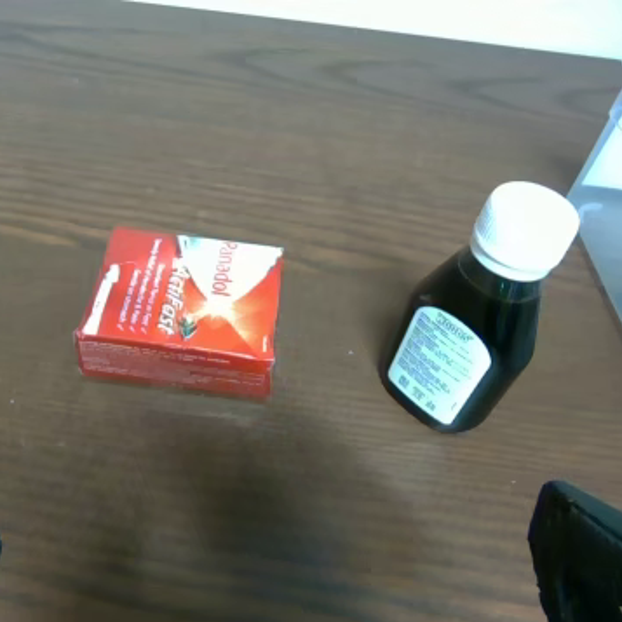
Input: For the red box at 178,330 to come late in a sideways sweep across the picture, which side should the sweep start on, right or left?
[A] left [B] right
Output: B
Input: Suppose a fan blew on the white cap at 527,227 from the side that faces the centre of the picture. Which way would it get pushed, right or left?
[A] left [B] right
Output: B
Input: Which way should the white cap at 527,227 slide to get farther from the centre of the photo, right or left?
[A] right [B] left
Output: A
